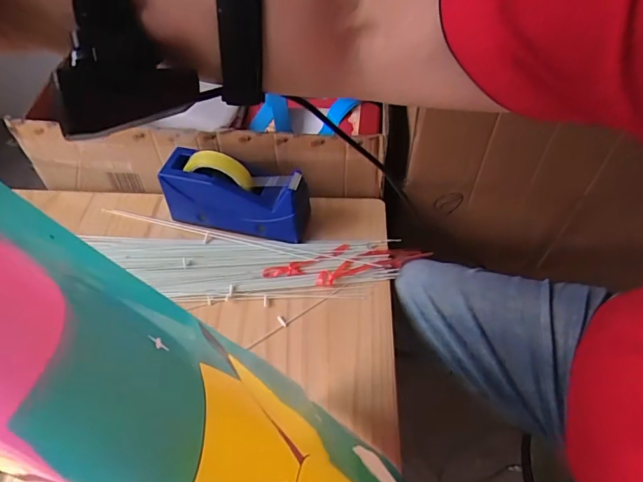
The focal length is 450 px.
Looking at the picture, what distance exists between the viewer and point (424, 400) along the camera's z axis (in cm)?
100.4

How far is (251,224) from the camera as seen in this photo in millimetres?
638

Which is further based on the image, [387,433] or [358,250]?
[358,250]

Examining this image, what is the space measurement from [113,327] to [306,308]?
0.38 metres

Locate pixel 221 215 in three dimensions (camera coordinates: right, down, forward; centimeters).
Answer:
(-14.4, -3.6, 64.1)

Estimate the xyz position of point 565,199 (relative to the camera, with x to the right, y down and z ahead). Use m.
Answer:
(0.409, -0.070, 0.746)

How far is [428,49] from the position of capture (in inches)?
9.33

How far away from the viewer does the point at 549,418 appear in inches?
19.97

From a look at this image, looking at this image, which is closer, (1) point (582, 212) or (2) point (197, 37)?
(2) point (197, 37)

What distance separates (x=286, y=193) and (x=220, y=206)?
4.09 inches

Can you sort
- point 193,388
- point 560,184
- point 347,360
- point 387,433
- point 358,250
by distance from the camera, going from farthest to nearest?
point 560,184
point 358,250
point 347,360
point 387,433
point 193,388

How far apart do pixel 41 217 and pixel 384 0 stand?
0.23 metres

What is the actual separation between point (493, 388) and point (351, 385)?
7.03 inches

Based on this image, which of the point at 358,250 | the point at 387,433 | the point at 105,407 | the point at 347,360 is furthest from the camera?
the point at 358,250

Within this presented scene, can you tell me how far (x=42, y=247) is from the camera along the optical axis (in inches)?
9.09

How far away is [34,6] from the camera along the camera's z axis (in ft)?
0.73

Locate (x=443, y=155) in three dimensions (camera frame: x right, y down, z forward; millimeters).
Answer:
(184, -129, 670)

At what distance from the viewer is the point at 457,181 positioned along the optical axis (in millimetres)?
720

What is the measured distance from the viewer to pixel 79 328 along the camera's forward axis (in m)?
0.20

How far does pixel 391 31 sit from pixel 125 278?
22.4 centimetres

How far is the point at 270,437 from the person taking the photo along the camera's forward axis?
0.846ft

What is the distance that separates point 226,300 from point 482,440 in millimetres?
693
